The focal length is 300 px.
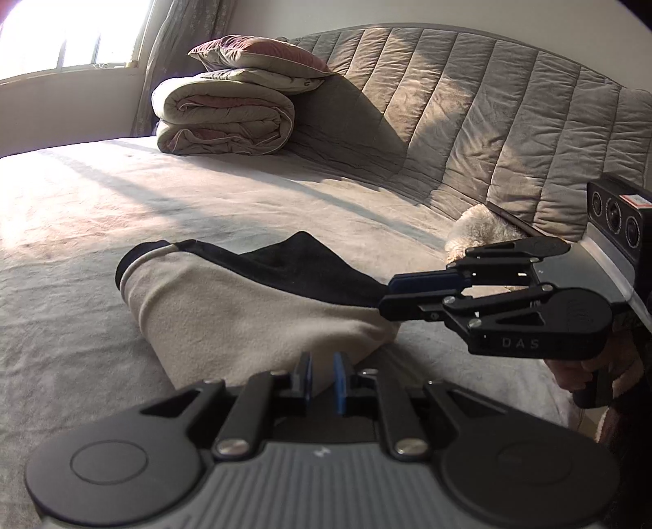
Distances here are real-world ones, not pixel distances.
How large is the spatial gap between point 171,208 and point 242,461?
1.584 ft

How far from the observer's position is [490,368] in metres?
0.27

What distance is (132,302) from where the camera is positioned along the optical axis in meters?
0.19

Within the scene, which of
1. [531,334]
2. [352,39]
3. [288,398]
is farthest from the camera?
[352,39]

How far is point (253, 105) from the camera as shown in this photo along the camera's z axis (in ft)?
3.06

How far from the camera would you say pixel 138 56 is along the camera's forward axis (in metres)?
1.50

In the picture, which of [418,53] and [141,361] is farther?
[418,53]

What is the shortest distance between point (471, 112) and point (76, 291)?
3.094 feet

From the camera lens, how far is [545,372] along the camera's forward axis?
275 millimetres

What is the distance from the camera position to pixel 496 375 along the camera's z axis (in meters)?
0.26

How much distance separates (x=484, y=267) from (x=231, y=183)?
579 mm

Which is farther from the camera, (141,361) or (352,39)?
(352,39)

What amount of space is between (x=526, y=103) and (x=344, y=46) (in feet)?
2.62

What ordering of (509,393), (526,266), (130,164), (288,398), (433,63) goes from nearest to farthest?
(288,398) → (526,266) → (509,393) → (130,164) → (433,63)

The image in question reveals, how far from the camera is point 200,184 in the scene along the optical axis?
1.908ft

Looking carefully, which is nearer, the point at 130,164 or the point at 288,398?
the point at 288,398

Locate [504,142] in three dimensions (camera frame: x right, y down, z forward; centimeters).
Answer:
(47.7, -37.4, 62.2)

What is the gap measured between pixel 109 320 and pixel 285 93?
44.12 inches

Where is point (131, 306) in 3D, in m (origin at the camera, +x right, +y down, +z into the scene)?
(-0.136, 0.014, 0.188)

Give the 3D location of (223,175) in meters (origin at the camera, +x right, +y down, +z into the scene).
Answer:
(-0.235, -0.266, 0.673)

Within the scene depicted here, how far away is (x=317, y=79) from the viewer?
1.04m

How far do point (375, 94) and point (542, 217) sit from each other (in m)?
0.68

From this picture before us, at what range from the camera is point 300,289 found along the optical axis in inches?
9.16
